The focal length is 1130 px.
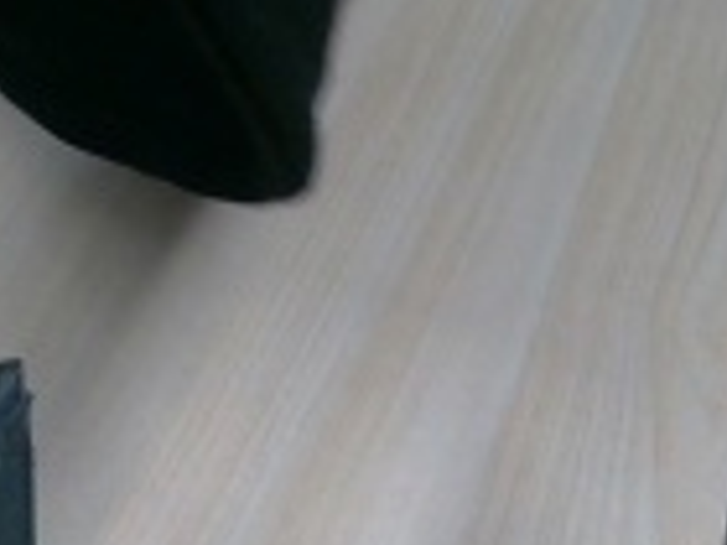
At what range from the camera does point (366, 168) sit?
0.252m

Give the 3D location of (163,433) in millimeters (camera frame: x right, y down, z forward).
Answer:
(-37, 29, 202)

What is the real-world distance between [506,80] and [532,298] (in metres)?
0.070

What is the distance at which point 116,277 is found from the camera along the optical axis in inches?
8.96

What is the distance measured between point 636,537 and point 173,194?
0.119 meters

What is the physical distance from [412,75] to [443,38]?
1.7cm

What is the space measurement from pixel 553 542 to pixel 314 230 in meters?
0.084

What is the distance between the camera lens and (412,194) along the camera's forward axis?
248mm

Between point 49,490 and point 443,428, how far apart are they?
7.2 cm

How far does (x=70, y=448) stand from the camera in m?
0.198

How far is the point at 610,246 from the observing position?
240mm

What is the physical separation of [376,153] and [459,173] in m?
0.019

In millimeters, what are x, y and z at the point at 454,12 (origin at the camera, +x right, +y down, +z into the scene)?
(22, -65, 294)

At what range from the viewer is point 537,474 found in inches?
7.87

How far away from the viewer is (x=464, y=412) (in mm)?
209

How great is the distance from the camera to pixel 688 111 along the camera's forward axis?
0.887 feet

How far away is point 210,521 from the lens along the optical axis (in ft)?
0.623

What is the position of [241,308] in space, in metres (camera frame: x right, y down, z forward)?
(-0.025, 0.007, 0.223)
